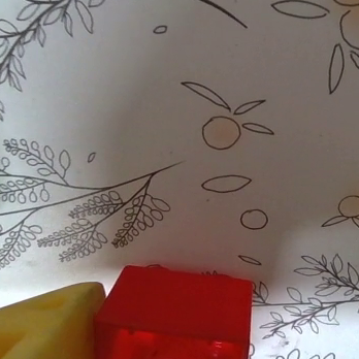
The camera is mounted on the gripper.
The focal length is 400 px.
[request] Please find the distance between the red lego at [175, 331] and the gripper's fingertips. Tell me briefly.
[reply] The red lego at [175, 331] lies roughly 0.7 in from the fingertips.
